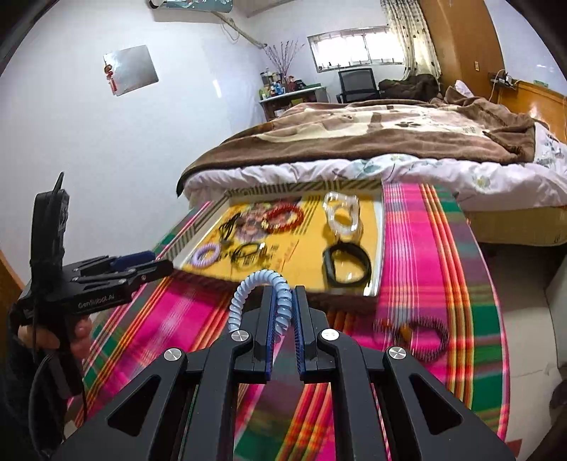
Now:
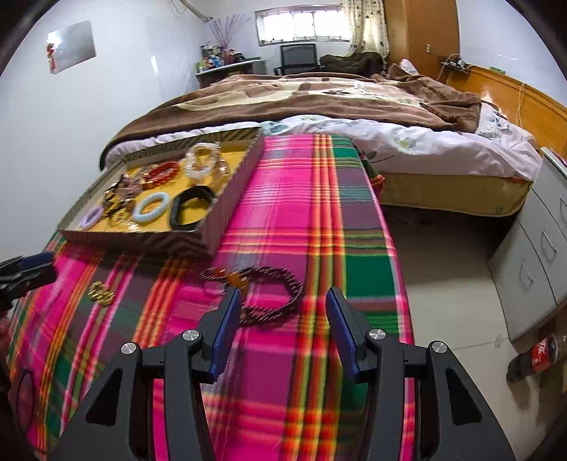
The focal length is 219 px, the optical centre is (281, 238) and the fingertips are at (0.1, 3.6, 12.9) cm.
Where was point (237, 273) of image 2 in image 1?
[406, 326]
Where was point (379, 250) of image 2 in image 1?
[490, 300]
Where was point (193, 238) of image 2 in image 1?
[369, 299]
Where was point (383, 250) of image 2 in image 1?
[492, 300]
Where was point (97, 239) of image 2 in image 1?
[223, 284]
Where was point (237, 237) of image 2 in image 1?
[391, 292]
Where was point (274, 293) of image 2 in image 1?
[429, 338]
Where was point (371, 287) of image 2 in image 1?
[488, 328]
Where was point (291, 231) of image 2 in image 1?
[431, 286]
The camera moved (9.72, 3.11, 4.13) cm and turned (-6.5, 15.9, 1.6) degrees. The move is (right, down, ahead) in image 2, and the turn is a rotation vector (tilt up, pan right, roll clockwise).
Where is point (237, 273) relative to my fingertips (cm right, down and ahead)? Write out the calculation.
In image 1: (406, 326)
Lens distortion: too large to triangulate
Estimated depth ≈ 15.5 cm
Right of the camera = (x - centre x) × depth / focal length = (237 - 281) × 15.5 / 219 = -3.1 cm
Down from the camera = (y - centre y) × depth / focal length = (273 - 238) × 15.5 / 219 = 2.5 cm
Offset = (right, down, depth) - fingertips = (-3.1, 2.5, 15.5) - (0.1, 3.6, 12.9) = (-3.2, -1.1, 2.6) cm
Between the fingers? no
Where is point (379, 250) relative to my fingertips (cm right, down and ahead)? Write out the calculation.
In image 1: (490, 300)
Lens distortion: too large to triangulate
Estimated depth ≈ 16.8 cm
Right of the camera ≈ 8.1 cm
Down from the camera ≈ 1.0 cm
Offset = (right, down, depth) - fingertips = (8.1, 1.0, 16.8) - (0.1, 3.6, 12.9) = (8.0, -2.6, 3.9) cm
Between the fingers? no
